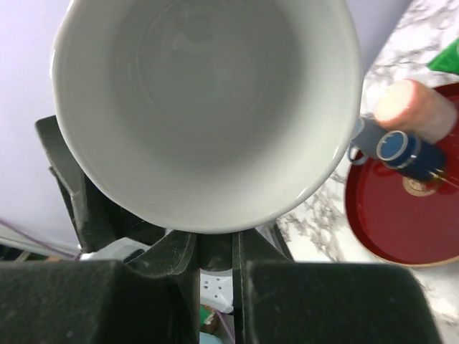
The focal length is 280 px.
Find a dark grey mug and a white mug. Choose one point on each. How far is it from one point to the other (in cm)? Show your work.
Dark grey mug: at (367, 135), depth ≈ 49.8 cm
White mug: at (208, 112), depth ≈ 15.4 cm
Gap across the image ≈ 25.7 cm
Depth gap = 49.8 - 15.4 = 34.4 cm
Straight-line distance = √(gap across the image² + depth gap²) = √(25.7² + 34.4²) = 42.9 cm
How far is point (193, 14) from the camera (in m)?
0.135
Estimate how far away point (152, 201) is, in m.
0.103
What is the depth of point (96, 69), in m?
0.107
